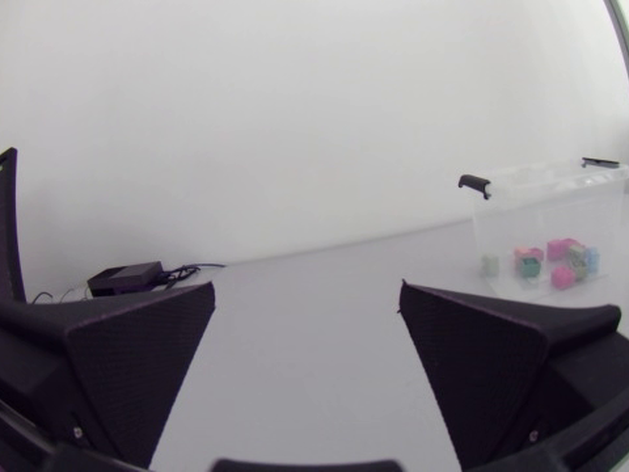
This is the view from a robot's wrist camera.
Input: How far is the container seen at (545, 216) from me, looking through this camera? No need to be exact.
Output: 30 centimetres
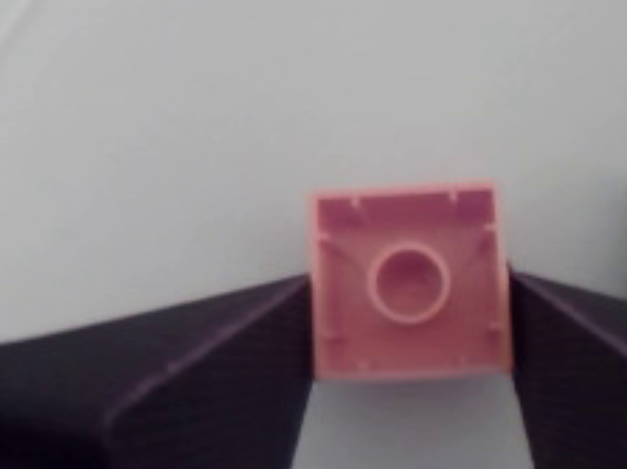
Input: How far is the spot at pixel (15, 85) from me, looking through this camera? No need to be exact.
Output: 15 centimetres
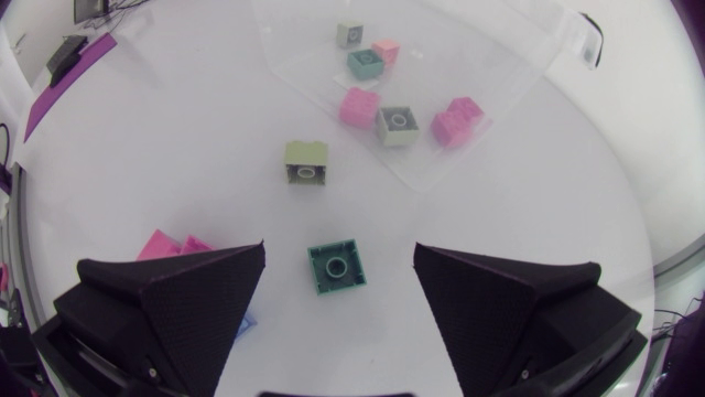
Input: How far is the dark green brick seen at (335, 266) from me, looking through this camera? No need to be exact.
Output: 16 centimetres
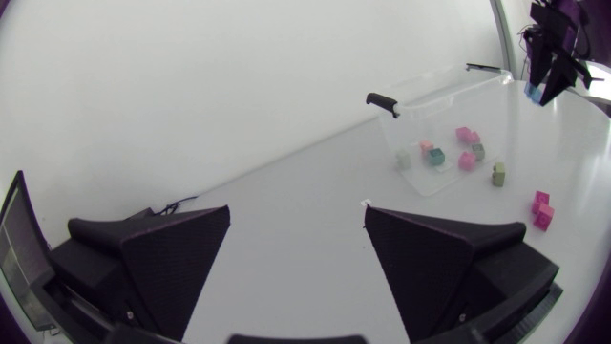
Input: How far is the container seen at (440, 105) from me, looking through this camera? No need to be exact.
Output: 24 centimetres
